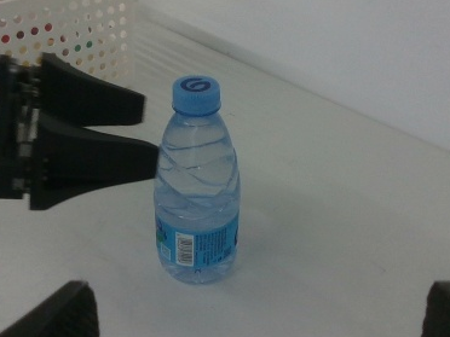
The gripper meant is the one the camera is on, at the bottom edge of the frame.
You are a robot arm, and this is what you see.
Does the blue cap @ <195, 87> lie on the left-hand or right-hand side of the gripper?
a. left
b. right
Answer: a
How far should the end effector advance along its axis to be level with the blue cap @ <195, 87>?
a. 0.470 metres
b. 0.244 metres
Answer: b
